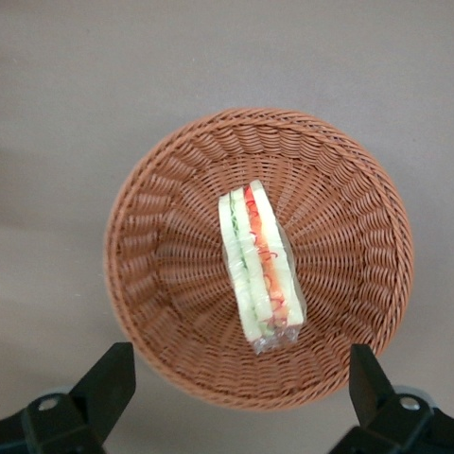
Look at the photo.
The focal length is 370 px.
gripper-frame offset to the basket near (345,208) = right 9.0 cm, up 4.0 cm and forward 22.6 cm
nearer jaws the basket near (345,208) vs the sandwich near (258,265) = sandwich
